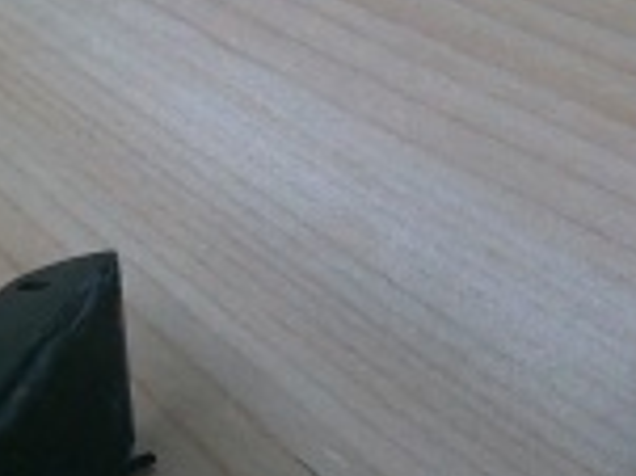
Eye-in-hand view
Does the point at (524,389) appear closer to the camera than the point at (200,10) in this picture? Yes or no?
Yes.
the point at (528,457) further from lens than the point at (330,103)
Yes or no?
No.
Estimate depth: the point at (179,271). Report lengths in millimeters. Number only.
116
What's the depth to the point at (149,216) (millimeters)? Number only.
121
